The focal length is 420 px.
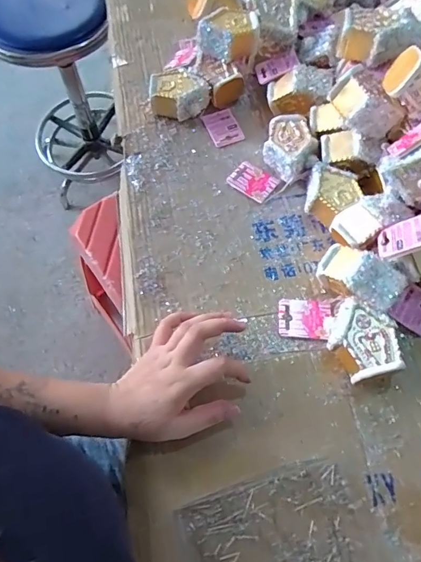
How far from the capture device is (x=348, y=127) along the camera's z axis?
1.745 feet

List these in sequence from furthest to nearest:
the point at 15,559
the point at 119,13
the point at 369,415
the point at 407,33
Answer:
the point at 119,13
the point at 407,33
the point at 369,415
the point at 15,559

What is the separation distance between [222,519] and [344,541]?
114 millimetres

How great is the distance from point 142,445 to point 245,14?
583 millimetres

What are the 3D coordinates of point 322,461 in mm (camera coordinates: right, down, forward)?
(111, 178, 430)

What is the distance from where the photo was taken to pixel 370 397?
0.459 metres

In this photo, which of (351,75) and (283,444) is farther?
(351,75)

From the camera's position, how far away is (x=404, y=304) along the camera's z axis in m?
0.487

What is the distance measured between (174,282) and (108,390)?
0.149 metres

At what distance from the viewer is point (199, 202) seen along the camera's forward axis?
561mm

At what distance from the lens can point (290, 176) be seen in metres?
0.549

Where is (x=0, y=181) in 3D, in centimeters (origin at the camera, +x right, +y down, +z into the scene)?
(-72.1, -34.1, 139.4)

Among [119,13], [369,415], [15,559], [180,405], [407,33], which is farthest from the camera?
[119,13]

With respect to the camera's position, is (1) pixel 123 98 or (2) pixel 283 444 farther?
(1) pixel 123 98

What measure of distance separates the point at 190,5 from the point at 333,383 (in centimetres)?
62.9

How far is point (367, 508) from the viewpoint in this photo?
1.364 ft

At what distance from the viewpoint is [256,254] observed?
0.532 m

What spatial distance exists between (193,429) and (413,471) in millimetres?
221

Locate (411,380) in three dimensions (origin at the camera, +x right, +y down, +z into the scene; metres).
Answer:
(0.216, 0.106, 0.466)

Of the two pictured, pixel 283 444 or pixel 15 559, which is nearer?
pixel 15 559

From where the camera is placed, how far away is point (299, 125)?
557 mm

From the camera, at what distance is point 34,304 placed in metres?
1.256

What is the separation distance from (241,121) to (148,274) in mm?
287
